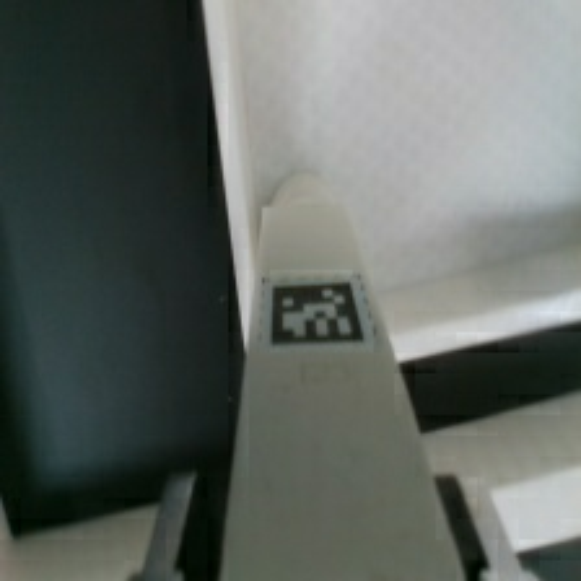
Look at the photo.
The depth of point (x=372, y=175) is 0.17 m.
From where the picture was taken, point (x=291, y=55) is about 0.16 m away.
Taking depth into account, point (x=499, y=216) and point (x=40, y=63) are 0.19 m apart.
